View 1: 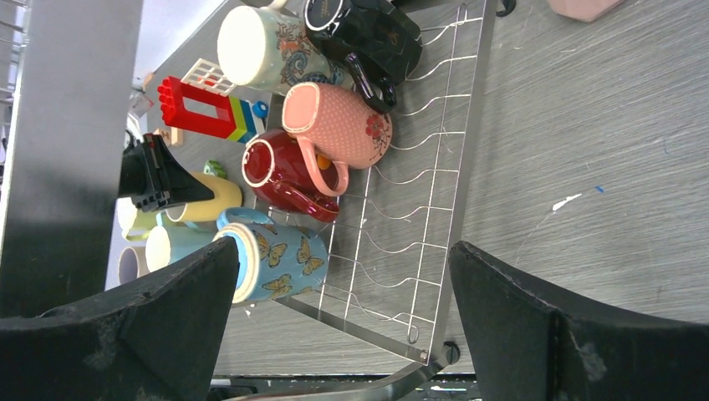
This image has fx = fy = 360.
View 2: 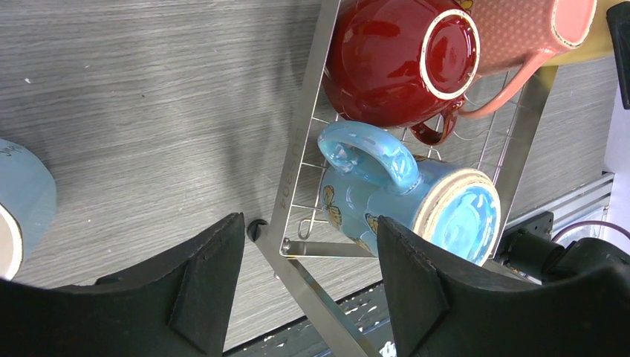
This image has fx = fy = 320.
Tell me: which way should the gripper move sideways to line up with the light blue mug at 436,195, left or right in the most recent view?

right

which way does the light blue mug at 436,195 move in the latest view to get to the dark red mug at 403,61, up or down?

up

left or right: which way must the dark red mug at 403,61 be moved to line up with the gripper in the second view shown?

left

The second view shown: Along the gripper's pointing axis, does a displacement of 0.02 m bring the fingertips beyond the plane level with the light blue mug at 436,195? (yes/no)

no

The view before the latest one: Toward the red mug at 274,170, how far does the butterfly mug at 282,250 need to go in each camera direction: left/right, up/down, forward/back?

left 0.011 m, up 0.086 m and forward 0.013 m

